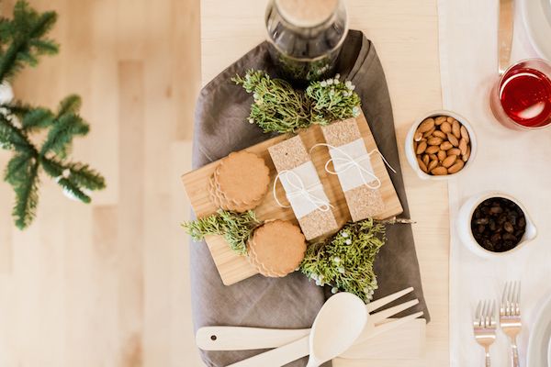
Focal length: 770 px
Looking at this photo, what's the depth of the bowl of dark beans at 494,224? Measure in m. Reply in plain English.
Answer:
In camera coordinates, the bowl of dark beans at 494,224 has a depth of 0.984 m.
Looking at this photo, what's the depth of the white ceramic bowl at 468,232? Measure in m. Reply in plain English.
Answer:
In camera coordinates, the white ceramic bowl at 468,232 has a depth of 0.988 m.
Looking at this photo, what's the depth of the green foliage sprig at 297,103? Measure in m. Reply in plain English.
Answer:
In camera coordinates, the green foliage sprig at 297,103 has a depth of 0.988 m.
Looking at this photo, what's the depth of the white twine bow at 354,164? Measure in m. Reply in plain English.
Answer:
In camera coordinates, the white twine bow at 354,164 has a depth of 0.991 m.
